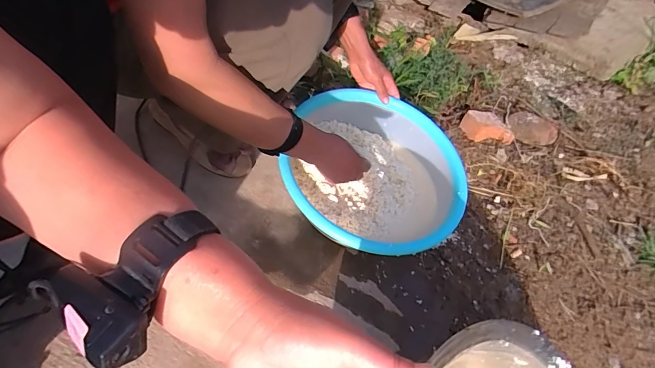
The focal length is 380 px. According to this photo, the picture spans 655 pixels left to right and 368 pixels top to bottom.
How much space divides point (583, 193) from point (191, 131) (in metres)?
0.919

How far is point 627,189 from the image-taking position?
941 mm

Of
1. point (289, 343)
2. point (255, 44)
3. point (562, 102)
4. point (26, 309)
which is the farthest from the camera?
point (562, 102)

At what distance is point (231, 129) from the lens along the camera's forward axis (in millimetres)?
500

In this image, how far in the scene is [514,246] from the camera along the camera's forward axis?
2.662 feet

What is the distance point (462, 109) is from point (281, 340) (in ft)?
3.322

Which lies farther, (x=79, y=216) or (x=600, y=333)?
(x=600, y=333)

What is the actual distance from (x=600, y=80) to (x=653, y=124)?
0.640 ft

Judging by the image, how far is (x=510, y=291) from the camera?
2.465 feet

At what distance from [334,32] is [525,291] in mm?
667

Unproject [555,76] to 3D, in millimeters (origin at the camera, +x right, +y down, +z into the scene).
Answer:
(740, -347, 1222)

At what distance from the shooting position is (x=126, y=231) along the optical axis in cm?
25.2

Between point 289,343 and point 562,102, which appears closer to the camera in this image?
point 289,343

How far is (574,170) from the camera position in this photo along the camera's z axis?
3.149 feet

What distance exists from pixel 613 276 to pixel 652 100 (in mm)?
657

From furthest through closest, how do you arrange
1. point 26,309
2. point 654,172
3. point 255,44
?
1. point 654,172
2. point 26,309
3. point 255,44

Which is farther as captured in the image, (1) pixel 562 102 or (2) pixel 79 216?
(1) pixel 562 102

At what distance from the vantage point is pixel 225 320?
0.246 metres

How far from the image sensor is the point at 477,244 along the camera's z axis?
811 mm

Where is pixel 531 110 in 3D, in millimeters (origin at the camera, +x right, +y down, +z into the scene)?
(577, -207, 1067)

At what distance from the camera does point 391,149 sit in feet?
2.825

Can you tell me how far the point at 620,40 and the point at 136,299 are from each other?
4.892 feet

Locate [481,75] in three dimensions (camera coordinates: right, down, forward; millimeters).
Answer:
(486, -342, 1190)
